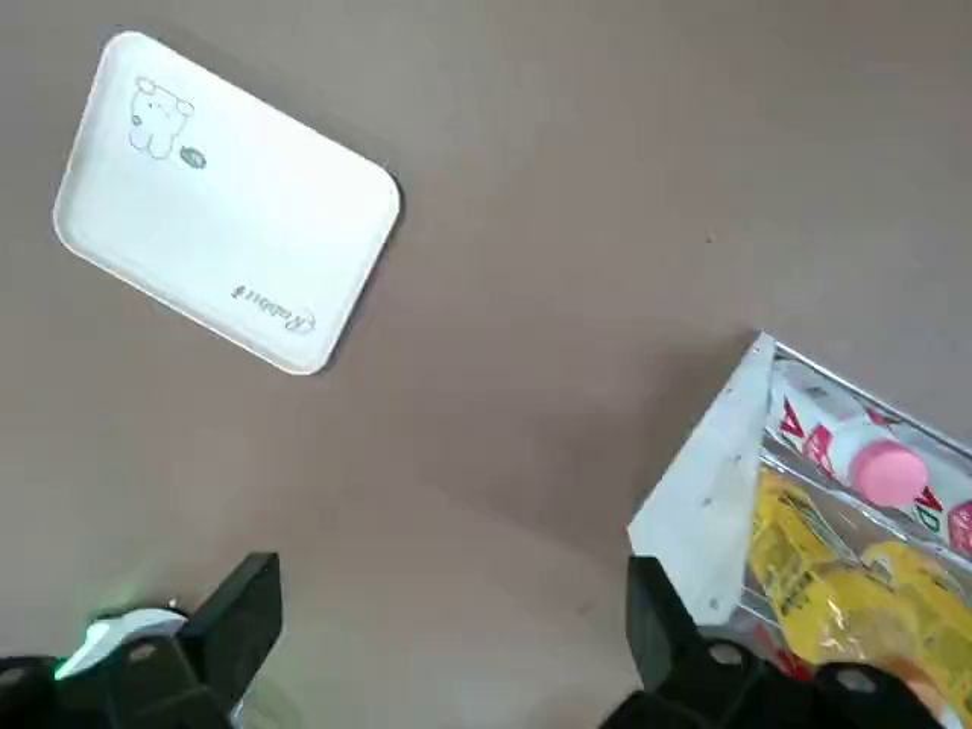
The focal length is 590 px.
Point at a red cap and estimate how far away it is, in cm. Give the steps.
Position in the image: (889, 474)
Edges: (861, 450), (914, 498)
Size in the image = √((914 - 861)² + (498 - 450)²) = 72 px
Real size ≈ 4.2 cm
Depth = focal length × real size / size in the image = 590 × 4.2 / 72 = 34.4 cm
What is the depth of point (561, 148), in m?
0.523
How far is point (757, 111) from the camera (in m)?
0.501
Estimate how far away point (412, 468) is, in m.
0.611
